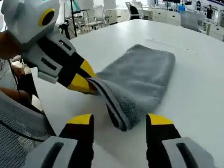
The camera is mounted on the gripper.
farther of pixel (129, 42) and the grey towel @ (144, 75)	pixel (129, 42)
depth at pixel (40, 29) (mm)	94
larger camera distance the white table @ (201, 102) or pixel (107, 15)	pixel (107, 15)
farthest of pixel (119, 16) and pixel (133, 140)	pixel (119, 16)
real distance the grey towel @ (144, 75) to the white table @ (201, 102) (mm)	187
